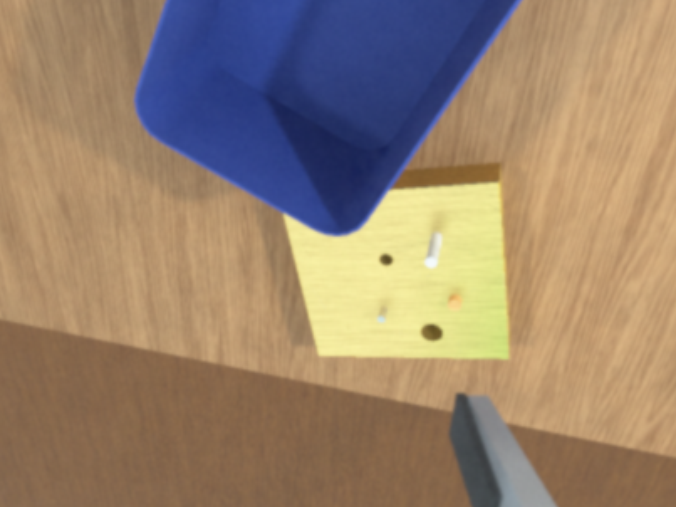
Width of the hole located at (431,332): 16 millimetres
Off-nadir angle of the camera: 36°
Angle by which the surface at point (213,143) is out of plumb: 0°
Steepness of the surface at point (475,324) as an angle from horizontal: 0°
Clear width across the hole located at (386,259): 10 millimetres
